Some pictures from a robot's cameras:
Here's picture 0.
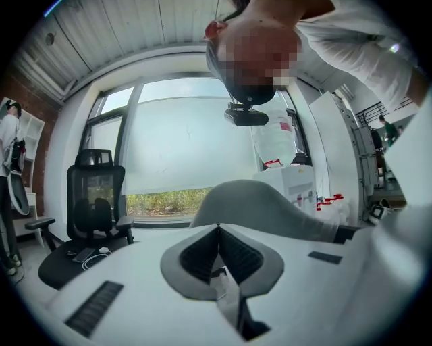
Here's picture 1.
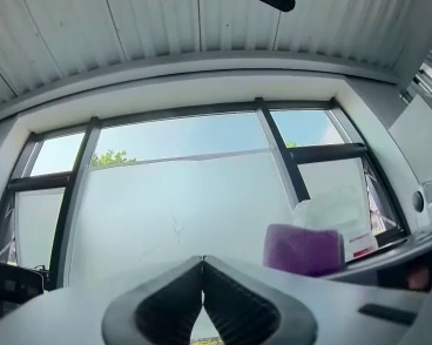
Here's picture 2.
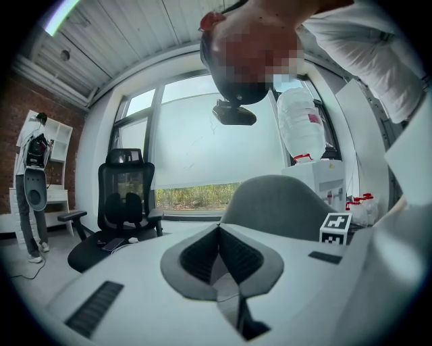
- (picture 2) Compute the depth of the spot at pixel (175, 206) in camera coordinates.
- approximately 1.172 meters
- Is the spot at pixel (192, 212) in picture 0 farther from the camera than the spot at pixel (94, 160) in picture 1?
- no
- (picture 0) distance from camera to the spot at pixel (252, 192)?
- approximately 0.339 meters
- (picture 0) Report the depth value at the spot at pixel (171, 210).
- approximately 1.030 meters
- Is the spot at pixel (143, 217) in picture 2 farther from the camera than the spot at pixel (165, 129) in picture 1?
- no
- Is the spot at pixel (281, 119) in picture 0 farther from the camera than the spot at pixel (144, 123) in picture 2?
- no
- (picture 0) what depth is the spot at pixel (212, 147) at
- approximately 1.140 meters
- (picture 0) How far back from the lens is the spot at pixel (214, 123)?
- approximately 1.176 meters
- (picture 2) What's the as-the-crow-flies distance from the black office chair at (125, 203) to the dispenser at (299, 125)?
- approximately 1.319 meters
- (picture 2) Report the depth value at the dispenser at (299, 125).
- approximately 0.450 meters
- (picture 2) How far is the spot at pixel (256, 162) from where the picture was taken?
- approximately 1.077 meters
